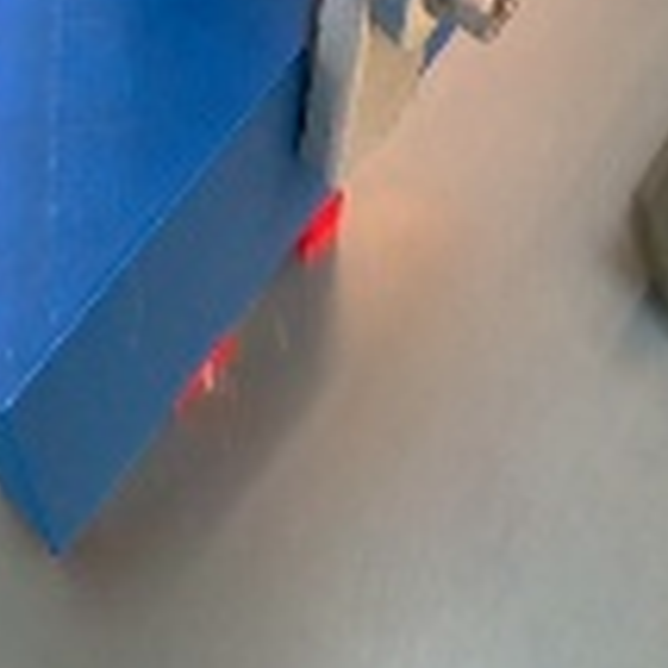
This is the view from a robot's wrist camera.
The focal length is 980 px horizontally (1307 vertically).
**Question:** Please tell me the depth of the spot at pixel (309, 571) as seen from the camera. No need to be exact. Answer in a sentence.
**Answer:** Along the camera's viewing axis, the spot at pixel (309, 571) is 35 cm out.

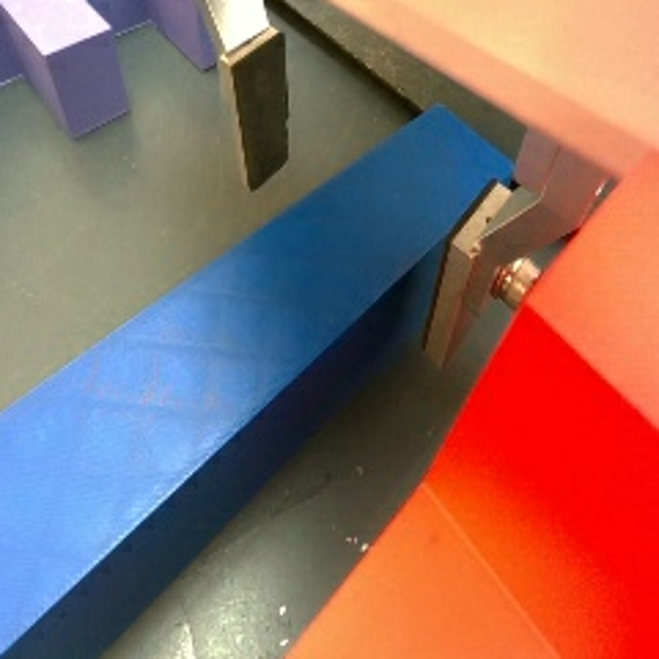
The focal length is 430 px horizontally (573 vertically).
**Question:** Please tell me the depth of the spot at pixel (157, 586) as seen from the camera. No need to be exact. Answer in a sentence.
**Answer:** Along the camera's viewing axis, the spot at pixel (157, 586) is 11 cm out.

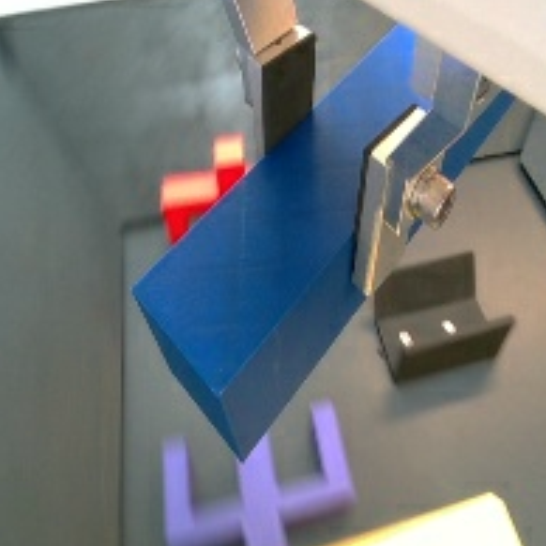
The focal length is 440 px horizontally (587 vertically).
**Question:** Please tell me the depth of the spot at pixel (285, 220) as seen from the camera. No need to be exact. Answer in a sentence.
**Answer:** Along the camera's viewing axis, the spot at pixel (285, 220) is 15 cm out.

